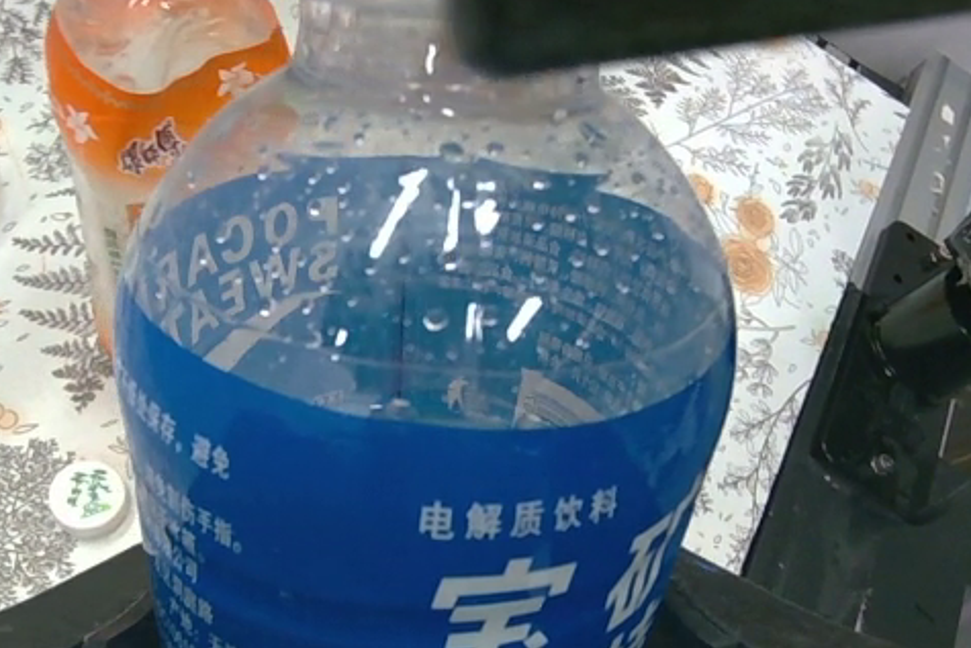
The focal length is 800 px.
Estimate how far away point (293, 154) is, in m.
0.068
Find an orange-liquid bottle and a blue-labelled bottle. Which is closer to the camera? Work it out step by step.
Orange-liquid bottle: pixel (164, 31), depth: about 19.5 cm
Blue-labelled bottle: pixel (428, 313), depth: about 6.5 cm
Compare the depths: 6.5 < 19.5
Closer to the camera: blue-labelled bottle
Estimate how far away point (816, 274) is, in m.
0.490
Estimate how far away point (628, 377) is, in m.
0.064
